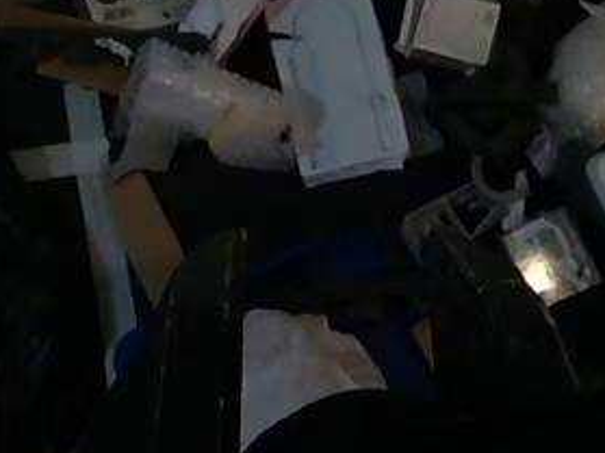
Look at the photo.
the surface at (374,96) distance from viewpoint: 66 centimeters
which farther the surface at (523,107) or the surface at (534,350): the surface at (523,107)
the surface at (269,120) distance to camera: 63 centimeters
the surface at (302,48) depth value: 67 centimeters
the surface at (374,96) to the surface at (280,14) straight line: 10 centimeters
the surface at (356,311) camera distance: 64 centimeters
